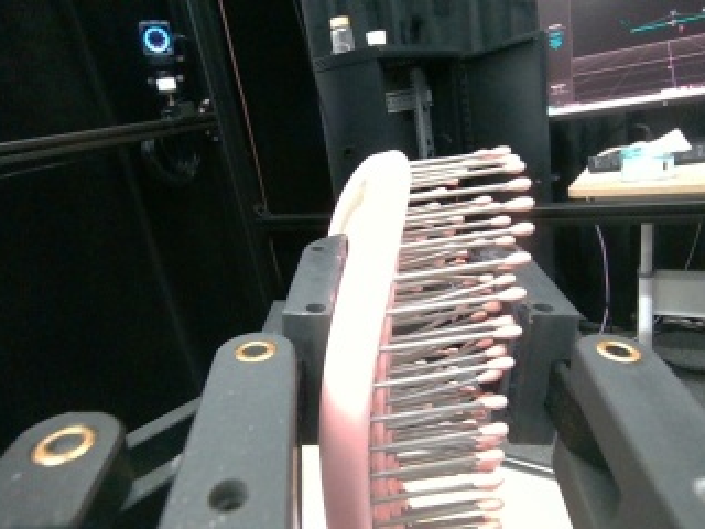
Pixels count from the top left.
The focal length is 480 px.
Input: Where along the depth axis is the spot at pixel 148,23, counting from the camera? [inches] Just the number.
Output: 46.0
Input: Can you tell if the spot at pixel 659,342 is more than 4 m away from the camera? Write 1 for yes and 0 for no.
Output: 0
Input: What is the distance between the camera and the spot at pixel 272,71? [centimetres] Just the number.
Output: 127.6
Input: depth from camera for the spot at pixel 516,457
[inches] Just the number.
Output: 17.8
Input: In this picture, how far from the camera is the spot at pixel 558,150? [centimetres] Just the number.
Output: 176.7
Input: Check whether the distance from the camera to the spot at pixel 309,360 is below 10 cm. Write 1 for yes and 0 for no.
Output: 1
